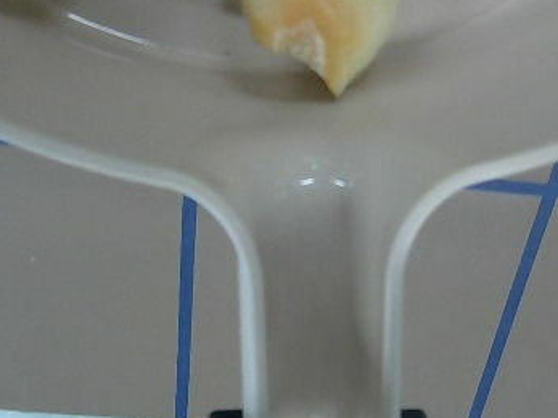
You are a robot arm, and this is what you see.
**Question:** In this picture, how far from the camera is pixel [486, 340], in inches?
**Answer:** 22.4 in.

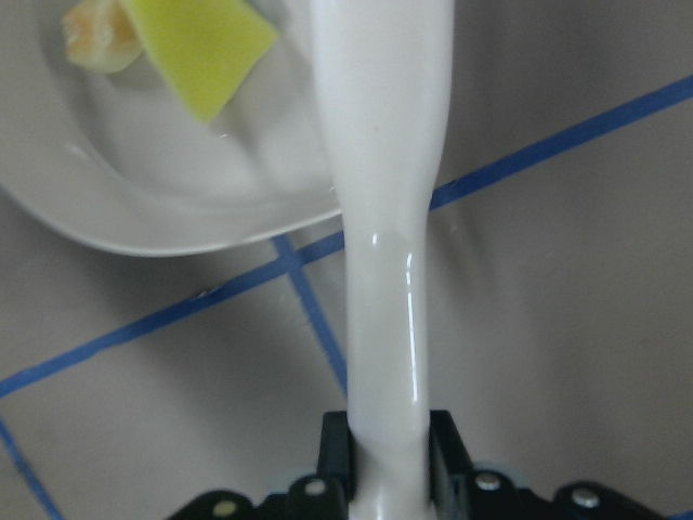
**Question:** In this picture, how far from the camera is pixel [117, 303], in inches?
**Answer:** 12.0 in.

